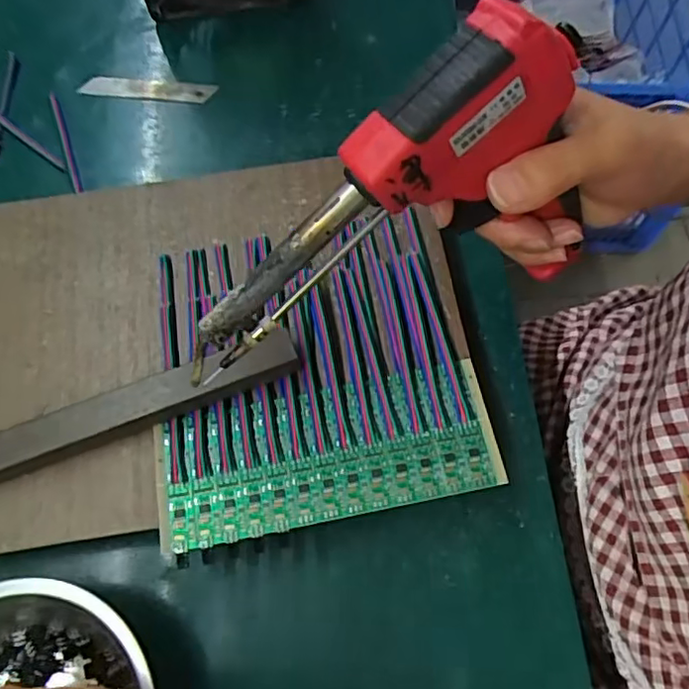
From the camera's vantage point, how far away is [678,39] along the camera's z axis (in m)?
1.046

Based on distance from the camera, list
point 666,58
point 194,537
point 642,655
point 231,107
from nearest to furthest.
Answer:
point 194,537, point 642,655, point 231,107, point 666,58

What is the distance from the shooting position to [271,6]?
46.2 centimetres

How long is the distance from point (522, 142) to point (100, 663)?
30.4cm

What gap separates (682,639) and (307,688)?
0.571 feet

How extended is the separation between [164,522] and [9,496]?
0.075m

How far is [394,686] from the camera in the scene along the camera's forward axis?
0.283 m

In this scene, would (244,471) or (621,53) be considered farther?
(621,53)

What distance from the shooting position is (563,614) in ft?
0.950

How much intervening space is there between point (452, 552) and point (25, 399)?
0.234 metres

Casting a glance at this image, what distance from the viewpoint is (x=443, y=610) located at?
0.294 metres

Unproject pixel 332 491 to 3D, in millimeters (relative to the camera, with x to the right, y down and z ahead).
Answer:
(-6, 71, 285)

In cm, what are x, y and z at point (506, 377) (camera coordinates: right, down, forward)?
(9.3, 1.9, 34.0)

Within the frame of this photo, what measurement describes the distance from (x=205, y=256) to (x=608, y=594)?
296 mm

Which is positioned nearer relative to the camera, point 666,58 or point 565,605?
point 565,605

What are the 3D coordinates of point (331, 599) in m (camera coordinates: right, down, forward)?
(-0.007, 0.127, 0.297)

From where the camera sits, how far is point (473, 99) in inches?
8.18

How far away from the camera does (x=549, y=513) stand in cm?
30.9

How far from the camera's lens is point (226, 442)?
11.69 inches

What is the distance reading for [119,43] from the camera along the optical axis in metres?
0.447

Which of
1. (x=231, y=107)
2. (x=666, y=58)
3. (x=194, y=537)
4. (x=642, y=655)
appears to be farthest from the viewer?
(x=666, y=58)

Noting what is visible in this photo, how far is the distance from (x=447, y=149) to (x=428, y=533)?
0.191 m

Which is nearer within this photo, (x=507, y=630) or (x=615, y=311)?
(x=507, y=630)
